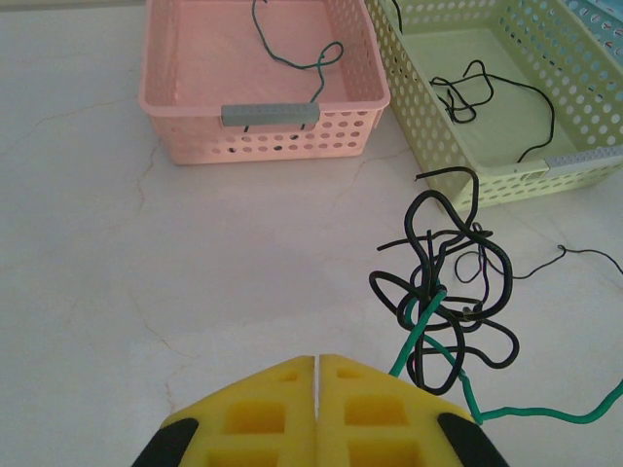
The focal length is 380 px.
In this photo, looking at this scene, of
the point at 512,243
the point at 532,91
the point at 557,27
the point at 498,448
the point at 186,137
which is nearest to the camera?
the point at 498,448

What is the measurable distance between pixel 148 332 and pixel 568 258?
384mm

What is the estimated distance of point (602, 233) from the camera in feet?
1.249

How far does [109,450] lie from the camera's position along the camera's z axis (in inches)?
10.27

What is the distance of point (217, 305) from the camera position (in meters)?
0.314

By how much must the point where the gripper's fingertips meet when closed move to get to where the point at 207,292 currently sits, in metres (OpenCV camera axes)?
(-0.088, 0.015, 0.225)

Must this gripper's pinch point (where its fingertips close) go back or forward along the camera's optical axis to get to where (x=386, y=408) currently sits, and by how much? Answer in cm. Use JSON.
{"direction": "back", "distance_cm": 2.1}

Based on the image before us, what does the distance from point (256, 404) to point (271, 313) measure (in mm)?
246

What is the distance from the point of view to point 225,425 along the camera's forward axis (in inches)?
2.50

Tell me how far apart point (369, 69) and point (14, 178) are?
0.349 meters

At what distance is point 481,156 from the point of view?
16.19 inches

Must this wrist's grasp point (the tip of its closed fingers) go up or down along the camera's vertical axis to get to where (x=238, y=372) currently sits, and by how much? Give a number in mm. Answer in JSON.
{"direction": "down", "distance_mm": 71}

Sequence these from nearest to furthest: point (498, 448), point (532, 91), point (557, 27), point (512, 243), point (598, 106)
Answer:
1. point (498, 448)
2. point (512, 243)
3. point (598, 106)
4. point (557, 27)
5. point (532, 91)

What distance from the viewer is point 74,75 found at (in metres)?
0.419

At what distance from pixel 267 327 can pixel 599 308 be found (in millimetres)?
297

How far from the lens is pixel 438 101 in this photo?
0.332 m

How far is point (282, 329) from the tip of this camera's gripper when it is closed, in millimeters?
222

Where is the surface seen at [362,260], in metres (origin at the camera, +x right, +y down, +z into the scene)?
(0.045, 0.024, 0.344)

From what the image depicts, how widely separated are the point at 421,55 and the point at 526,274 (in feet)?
0.978

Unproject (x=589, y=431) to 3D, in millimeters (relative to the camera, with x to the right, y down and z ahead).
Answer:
(214, 153, 293)

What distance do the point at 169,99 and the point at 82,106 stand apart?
0.100 meters

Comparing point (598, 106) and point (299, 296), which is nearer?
point (299, 296)

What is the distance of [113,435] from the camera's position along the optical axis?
0.265m

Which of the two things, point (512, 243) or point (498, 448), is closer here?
point (498, 448)

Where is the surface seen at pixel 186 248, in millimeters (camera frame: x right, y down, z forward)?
(-110, 14, 335)

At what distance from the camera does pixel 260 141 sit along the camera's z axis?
1.146 ft

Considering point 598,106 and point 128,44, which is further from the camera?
point 128,44
